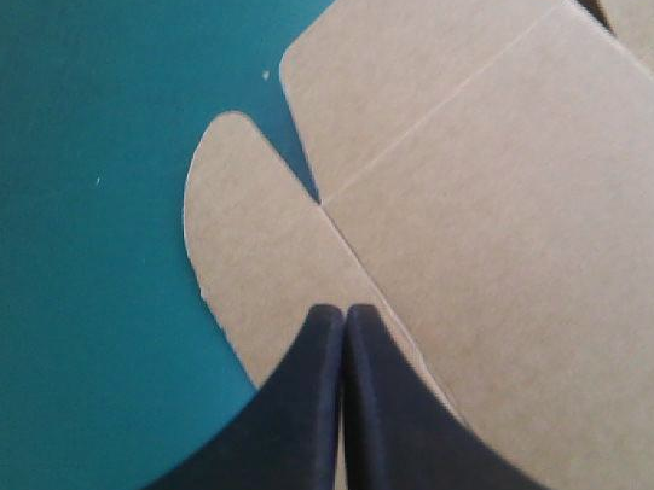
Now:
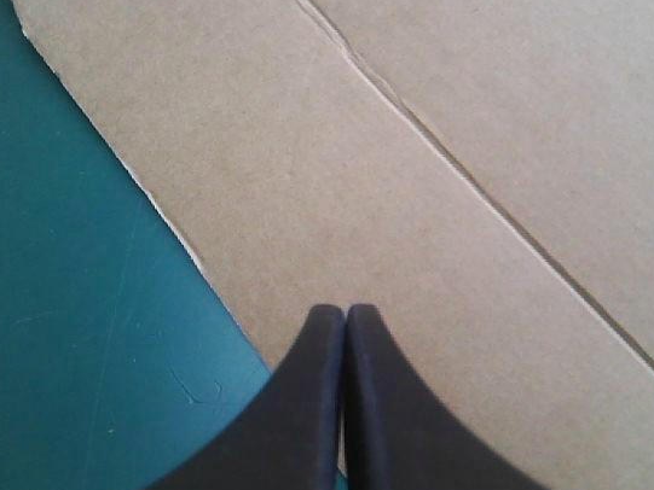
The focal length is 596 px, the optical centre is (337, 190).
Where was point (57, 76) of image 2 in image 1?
[226, 330]
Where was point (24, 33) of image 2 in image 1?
[202, 295]
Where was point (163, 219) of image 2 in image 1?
hidden
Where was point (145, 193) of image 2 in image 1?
hidden
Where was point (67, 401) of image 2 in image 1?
out of view
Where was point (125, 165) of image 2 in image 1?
hidden
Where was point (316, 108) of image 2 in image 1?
hidden
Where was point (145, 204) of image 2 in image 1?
hidden
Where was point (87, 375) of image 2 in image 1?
out of view
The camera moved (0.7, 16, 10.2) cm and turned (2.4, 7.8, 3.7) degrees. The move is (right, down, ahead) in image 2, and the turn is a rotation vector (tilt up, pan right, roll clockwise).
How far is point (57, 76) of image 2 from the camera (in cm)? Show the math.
In image 1: (226, 330)
Lens distortion: small
Corrected for the turn = (226, 330) rotated by (-2.4, -7.8, -3.7) degrees = (148, 372)
Parallax in y = 372 - 76 = 296 px
Pixels from centre = 372 - 190 = 182 px
Depth = (focal length * move down - pixels from centre * move ahead) / parallax = (596 * 16 - 182 * 10.2) / 296 = (9536 - 1856.4) / 296 = 7679.6 / 296 = 25.9 cm
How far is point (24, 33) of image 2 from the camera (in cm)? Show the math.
In image 1: (202, 295)
Lens distortion: small
Corrected for the turn = (202, 295) rotated by (-2.4, -7.8, -3.7) degrees = (120, 338)
Parallax in y = 338 - 33 = 305 px
Pixels from centre = 338 - 190 = 148 px
Depth = (focal length * move down - pixels from centre * move ahead) / parallax = (596 * 16 - 148 * 10.2) / 305 = (9536 - 1509.6) / 305 = 8026.4 / 305 = 26.3 cm
